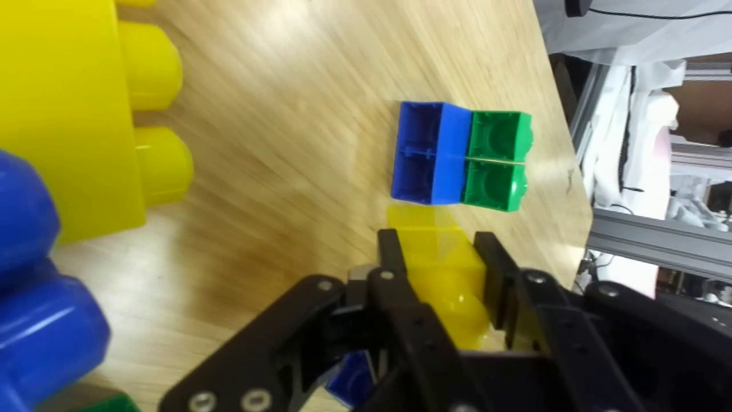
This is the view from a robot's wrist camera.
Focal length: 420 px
Operator: How far away from the viewer does the spot at 207,332 sit? (Unit: centimeters)
Robot: 18.8 centimeters.
Operator: Let me know the depth of the spot at 387,84. (Unit: centimeters)
Robot: 24.9 centimeters.
Operator: Roughly how much farther back than the spot at 474,274 is the spot at 470,103? (Unit: centimeters)
Robot: 18.2 centimeters.
Operator: how far is the spot at 387,84 from the spot at 62,75 in real life
(Unit: centimeters)
Robot: 17.5 centimeters.
Operator: Depth of the spot at 335,89 from the viewer? (Unit: centimeters)
Robot: 21.9 centimeters.
